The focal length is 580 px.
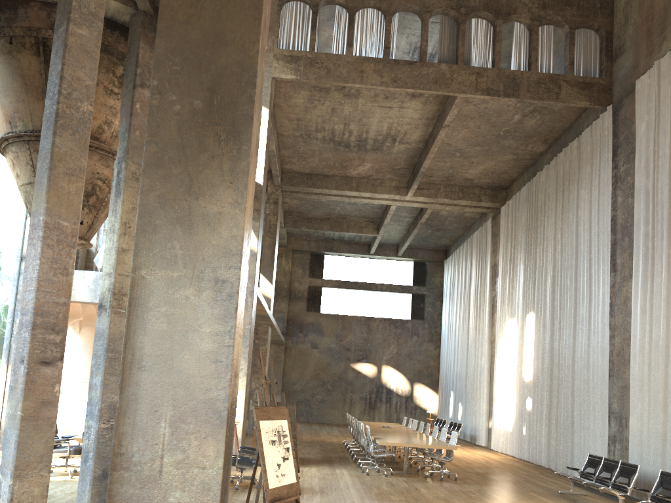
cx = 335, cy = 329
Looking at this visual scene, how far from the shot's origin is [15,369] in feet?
16.4

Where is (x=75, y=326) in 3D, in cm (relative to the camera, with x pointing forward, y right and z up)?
(1481, -670, 7)

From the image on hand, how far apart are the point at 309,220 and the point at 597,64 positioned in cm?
1418

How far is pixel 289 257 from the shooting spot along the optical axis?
96.9 ft

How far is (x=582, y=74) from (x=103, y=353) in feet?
42.8

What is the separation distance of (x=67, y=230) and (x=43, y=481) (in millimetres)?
2208

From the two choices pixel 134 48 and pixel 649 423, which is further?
pixel 649 423

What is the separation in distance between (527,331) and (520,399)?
2.08 metres

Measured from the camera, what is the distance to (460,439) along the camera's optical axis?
24.7 metres

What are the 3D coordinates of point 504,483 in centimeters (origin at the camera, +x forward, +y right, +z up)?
(1246, 366, -333)

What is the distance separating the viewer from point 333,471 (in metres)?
12.4

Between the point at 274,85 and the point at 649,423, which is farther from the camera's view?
the point at 274,85

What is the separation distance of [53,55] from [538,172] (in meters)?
15.0

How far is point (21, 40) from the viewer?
737cm

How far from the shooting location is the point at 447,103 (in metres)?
14.7

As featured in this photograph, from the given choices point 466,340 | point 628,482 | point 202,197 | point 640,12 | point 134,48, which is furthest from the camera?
point 466,340

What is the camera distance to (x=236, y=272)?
5.82 metres

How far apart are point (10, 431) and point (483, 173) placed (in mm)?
17654

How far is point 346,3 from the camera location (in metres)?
13.5

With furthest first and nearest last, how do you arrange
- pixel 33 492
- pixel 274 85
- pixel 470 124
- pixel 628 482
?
pixel 470 124 → pixel 274 85 → pixel 628 482 → pixel 33 492

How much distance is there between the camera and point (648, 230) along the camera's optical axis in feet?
37.5

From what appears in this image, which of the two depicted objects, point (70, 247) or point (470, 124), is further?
point (470, 124)

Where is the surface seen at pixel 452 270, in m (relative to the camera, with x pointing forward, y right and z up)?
(27.67, 5.62, 2.84)
